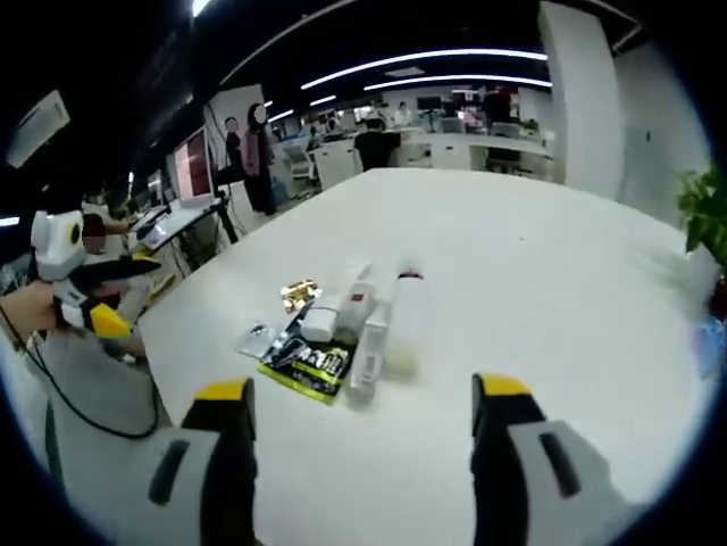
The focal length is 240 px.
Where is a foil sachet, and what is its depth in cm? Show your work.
Position in the image: (299, 296)
Edges: (283, 302), (317, 285)
Size in pixels = sqrt((317 - 283)**2 + (302 - 285)**2) = 38 px
Physical size ~ 6.2 cm
Depth = focal length * physical size / size in pixels = 240 * 6.2 / 38 = 39.2 cm
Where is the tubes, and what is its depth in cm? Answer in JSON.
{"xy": [375, 324], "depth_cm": 26.5}
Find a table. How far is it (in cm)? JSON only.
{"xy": [511, 262], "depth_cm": 35.1}
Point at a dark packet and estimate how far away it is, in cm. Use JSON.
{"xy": [301, 366], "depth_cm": 25.7}
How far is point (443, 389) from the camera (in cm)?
20.9
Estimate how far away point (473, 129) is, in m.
3.565
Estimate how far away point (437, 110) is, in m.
4.099
